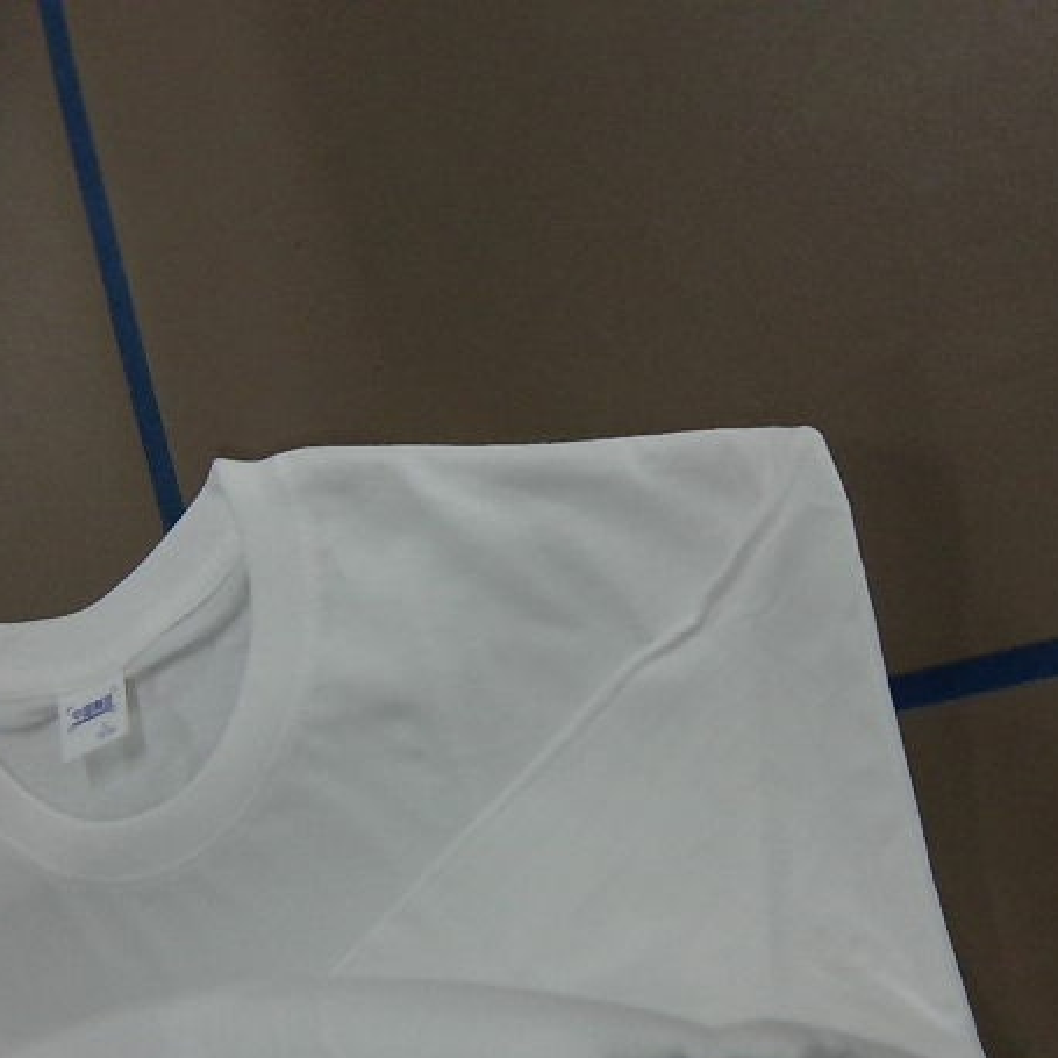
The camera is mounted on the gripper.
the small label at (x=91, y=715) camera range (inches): 15.1
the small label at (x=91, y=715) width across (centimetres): 2.1
